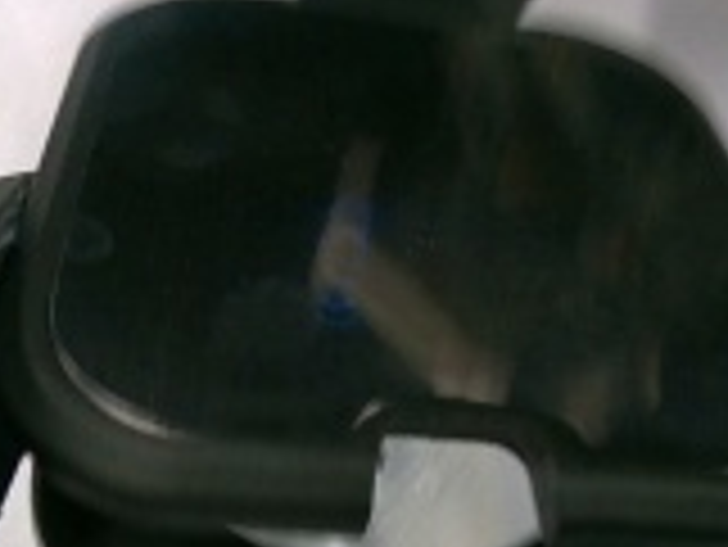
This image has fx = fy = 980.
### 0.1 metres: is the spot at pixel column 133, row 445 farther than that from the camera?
no

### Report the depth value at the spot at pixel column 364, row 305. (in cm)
Approximately 8.7 centimetres.

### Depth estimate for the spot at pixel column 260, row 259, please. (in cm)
Approximately 8.9 centimetres.

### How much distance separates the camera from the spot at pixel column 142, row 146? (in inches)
Somewhere near 3.8 inches.

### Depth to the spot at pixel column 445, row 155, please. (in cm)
Close to 10.1 centimetres.

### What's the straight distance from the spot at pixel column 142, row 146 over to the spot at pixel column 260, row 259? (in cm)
About 1.8 centimetres, straight-line.

